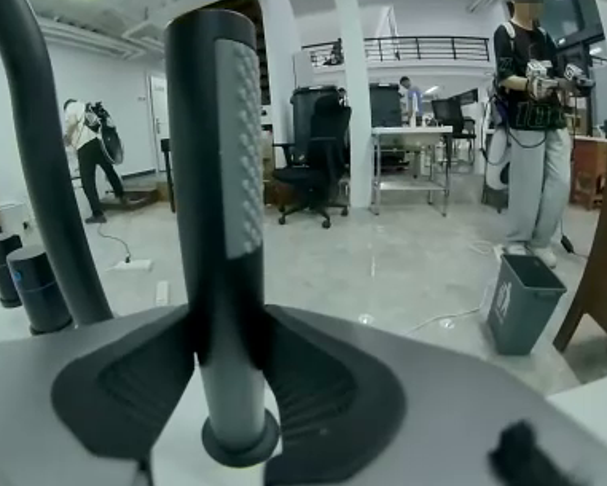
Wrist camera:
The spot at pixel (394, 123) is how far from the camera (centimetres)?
265.9

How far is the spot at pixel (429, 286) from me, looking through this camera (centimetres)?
133.7

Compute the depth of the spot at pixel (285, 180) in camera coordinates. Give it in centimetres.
210.3

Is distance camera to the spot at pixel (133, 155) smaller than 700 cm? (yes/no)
Yes

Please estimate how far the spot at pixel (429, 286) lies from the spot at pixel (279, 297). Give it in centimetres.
80.2

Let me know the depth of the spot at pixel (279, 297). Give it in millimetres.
1244

